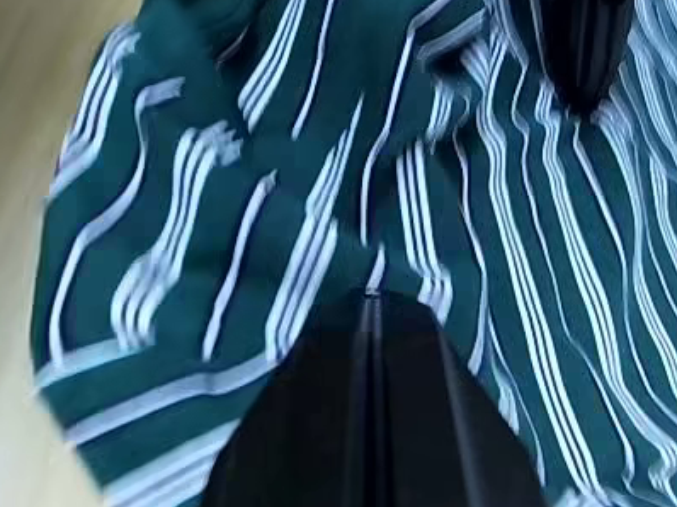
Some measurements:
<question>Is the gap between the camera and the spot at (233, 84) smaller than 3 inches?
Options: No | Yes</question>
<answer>No</answer>
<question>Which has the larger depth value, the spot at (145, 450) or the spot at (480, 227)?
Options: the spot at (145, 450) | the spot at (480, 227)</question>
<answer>the spot at (480, 227)</answer>
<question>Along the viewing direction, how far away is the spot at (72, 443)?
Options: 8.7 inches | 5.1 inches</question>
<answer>5.1 inches</answer>
